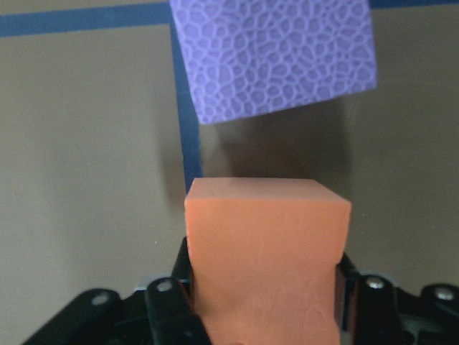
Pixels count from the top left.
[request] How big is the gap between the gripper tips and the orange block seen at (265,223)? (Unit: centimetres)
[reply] 3.9
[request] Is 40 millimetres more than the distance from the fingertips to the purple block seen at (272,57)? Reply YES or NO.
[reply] NO
